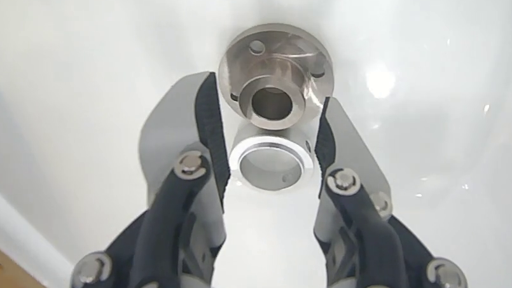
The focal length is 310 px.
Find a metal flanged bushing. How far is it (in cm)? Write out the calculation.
Pixel: (275, 73)
Edges: (249, 120), (303, 31)
Apparent size = √((303 - 249)² + (120 - 31)²) = 104 px
Actual size ≈ 4.7 cm
Depth = focal length · actual size / apparent size = 310 · 4.7 / 104 = 14.0 cm
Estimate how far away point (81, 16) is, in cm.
14.9
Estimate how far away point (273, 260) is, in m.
0.269
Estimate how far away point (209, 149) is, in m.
0.104
